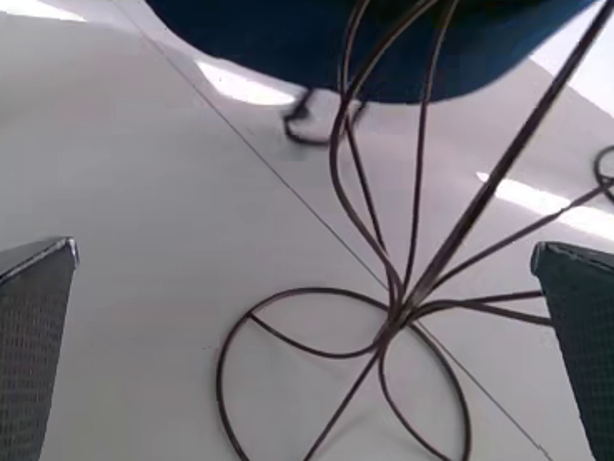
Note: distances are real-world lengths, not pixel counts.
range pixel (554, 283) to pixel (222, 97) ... 17.5 in
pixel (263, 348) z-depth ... 14.6 in
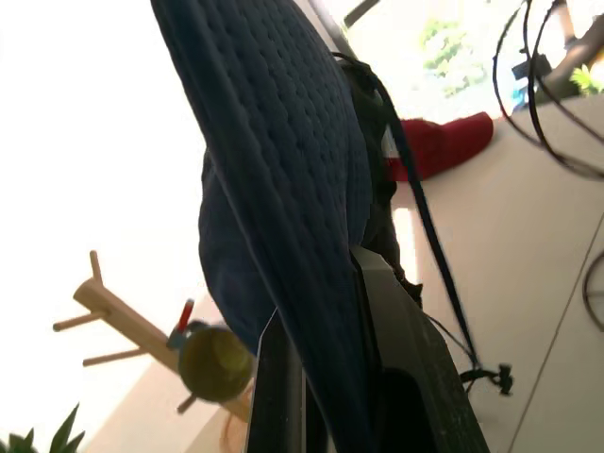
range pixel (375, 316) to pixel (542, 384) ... 13.3 in
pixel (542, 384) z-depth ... 12.5 in
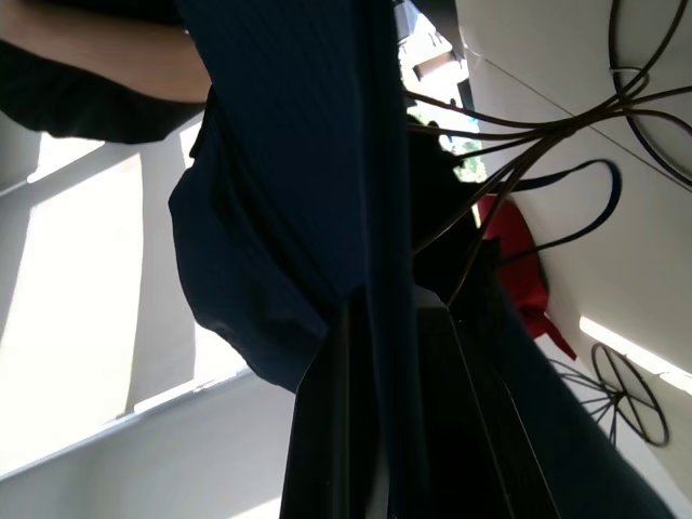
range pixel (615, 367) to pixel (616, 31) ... 19.1 in
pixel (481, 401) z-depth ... 2.6 in
